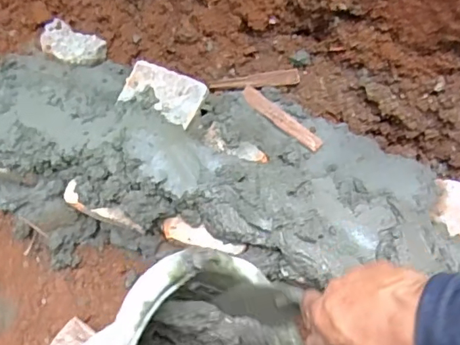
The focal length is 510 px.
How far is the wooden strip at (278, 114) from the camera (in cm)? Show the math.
Edges: (243, 89), (319, 148)
Physical size ≈ 12.6 cm
Size in the image = √((319 − 243)² + (148 − 89)²) = 96 px
Distance = focal length × physical size / size in the image = 510 × 12.6 / 96 = 66.9 cm
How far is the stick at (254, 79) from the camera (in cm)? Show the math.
Edges: (208, 84), (299, 76)
Physical size ≈ 12.4 cm
Size in the image = √((299 − 208)² + (84 − 76)²) = 91 px
Distance = focal length × physical size / size in the image = 510 × 12.4 / 91 = 69.5 cm
